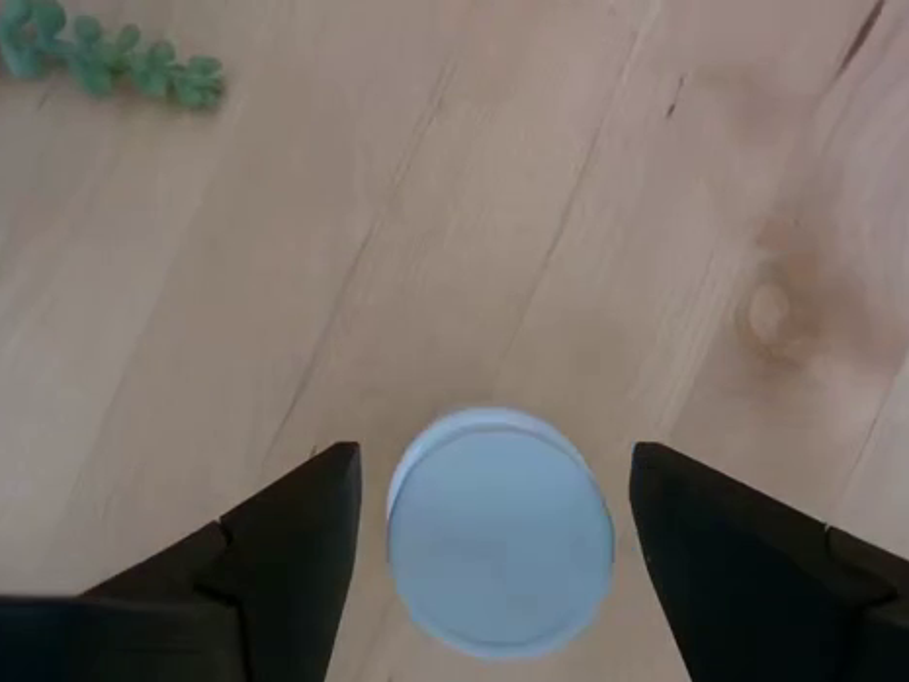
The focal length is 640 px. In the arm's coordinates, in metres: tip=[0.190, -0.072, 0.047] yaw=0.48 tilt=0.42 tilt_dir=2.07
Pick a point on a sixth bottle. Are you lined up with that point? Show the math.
Sixth bottle: at (495, 528)
Going straight down, the gripper lands at: (476, 467)
Offset right in the picture ≈ 0.001 m
Offset up in the picture ≈ -0.009 m
Picture right, in the arm's axes = (cos(yaw), sin(yaw)) = (cos(0.48), sin(0.48)) = (0.887, 0.462)
Picture up, in the arm's axes = (-sin(yaw), cos(yaw)) = (-0.462, 0.887)
Move = offset right · picture right + offset up · picture up = 0.001 · (0.887, 0.462) + (-0.009) · (-0.462, 0.887) = (0.005, -0.008) m
Target = tip + move = (0.190, -0.072) + (0.005, -0.008) = (0.195, -0.080) m
Length of the move = √(0.005² + (-0.008)²) = 0.009 m
Lined up (within 0.02 m)? 0.009 < 0.02, so yes
